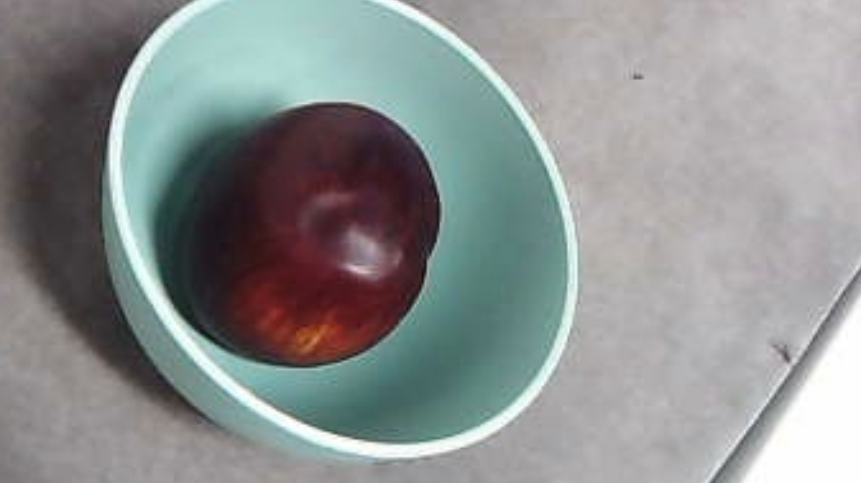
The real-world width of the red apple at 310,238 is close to 6 cm.
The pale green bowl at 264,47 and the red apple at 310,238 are 6 cm apart.
